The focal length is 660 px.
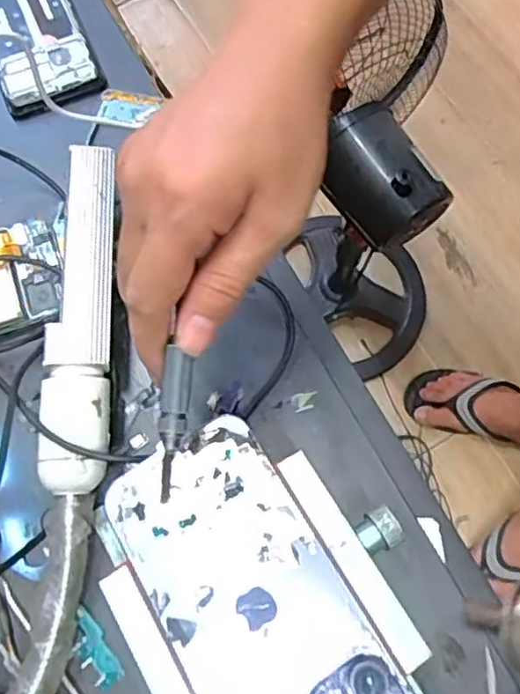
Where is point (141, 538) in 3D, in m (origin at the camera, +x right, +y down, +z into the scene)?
(-0.054, 0.084, 0.310)

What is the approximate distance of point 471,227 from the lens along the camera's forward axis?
1.262 m

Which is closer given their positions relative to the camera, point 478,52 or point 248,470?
point 248,470

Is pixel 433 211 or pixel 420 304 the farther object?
pixel 420 304

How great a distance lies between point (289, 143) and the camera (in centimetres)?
26.0

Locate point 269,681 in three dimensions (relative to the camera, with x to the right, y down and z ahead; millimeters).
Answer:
(4, 137, 297)

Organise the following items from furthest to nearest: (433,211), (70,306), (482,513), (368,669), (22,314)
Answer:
1. (482,513)
2. (433,211)
3. (22,314)
4. (70,306)
5. (368,669)

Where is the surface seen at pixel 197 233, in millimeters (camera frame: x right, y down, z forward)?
(-25, -46, 261)

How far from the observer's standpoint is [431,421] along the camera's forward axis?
1.150 metres

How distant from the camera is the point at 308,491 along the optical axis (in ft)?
1.033

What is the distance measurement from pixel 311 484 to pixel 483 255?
105.3 cm

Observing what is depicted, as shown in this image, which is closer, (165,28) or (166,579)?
(166,579)

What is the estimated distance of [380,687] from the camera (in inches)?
11.52

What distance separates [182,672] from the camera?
29.6 centimetres

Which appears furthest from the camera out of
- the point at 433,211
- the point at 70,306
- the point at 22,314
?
the point at 433,211

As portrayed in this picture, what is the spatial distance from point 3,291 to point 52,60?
0.615 ft

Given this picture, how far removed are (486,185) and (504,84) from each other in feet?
0.826

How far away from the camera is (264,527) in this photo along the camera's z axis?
0.313 meters

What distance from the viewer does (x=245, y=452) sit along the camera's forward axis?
32.3 cm

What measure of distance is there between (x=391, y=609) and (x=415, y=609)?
8.1cm

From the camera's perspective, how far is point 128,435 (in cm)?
39.2

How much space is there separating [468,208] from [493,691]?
1.051m

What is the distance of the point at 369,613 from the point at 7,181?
0.346 metres
